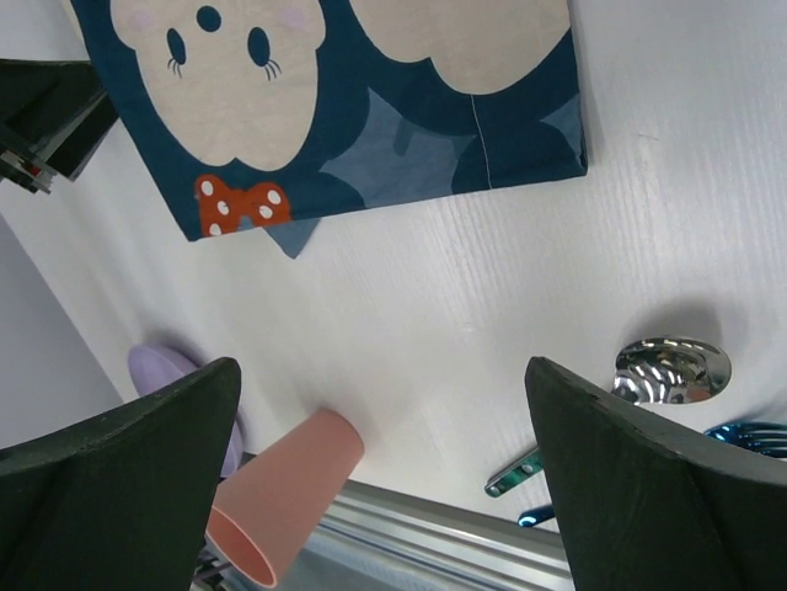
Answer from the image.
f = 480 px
**Pick the farther one: the salmon-pink cup or the blue fork near [760, 437].**
salmon-pink cup

**Ignore everything else; how wide is the salmon-pink cup, in centimeters?**
7.2

